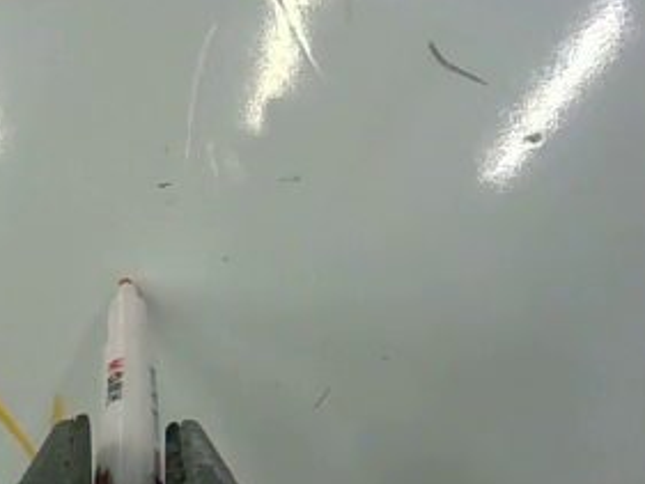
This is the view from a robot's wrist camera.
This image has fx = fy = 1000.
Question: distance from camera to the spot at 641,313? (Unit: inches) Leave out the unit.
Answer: 8.2

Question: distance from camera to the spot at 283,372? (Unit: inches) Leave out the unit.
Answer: 8.6

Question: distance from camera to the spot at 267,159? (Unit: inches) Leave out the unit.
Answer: 8.2

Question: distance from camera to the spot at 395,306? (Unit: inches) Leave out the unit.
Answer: 8.3

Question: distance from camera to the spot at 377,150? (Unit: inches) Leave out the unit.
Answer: 8.1

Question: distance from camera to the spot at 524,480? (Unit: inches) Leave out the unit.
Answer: 8.6

